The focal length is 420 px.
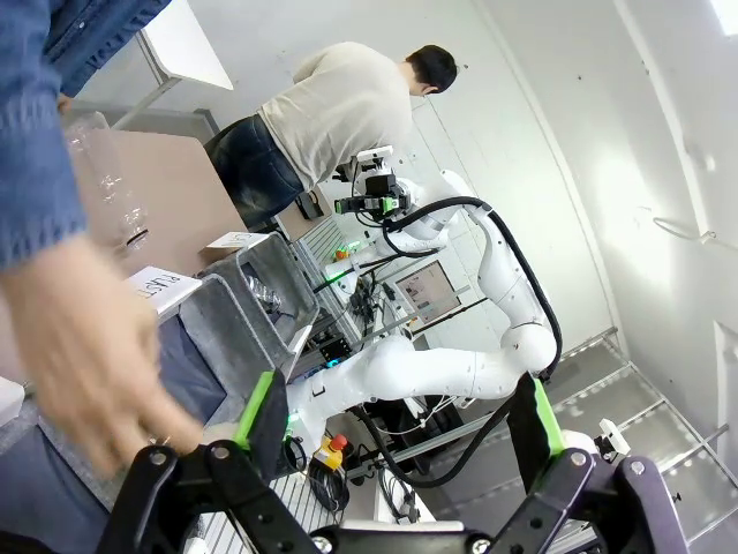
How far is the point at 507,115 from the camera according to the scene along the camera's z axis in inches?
128.75

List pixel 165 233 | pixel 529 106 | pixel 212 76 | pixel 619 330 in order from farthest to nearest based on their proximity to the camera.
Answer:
1. pixel 619 330
2. pixel 529 106
3. pixel 212 76
4. pixel 165 233

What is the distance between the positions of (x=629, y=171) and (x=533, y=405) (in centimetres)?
282.1

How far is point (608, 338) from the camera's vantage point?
3.746 meters

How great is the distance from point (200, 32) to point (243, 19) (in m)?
2.088

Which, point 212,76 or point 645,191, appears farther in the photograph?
point 645,191

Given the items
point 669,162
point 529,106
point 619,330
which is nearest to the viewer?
point 669,162

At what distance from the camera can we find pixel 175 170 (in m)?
0.846

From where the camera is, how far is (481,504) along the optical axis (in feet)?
9.669

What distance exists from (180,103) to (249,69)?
68.0cm

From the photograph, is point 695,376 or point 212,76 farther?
point 695,376

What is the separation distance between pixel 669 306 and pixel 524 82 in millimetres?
2143

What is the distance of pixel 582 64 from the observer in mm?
2152

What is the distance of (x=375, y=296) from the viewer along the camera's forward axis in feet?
8.971

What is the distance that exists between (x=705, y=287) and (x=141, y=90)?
11.587 ft

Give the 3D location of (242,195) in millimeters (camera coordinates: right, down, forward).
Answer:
(-435, -301, 1375)

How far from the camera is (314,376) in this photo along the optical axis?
3.278 ft

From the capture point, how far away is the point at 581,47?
205.7 centimetres

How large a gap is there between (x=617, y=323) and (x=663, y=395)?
0.866m

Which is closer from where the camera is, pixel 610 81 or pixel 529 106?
pixel 610 81

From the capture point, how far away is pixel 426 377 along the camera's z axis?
2.872 feet

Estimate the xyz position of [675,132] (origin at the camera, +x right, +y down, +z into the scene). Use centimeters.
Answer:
(151.0, -74.5, 157.2)

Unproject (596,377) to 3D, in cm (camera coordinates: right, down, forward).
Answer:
(215.6, 89.6, 348.9)
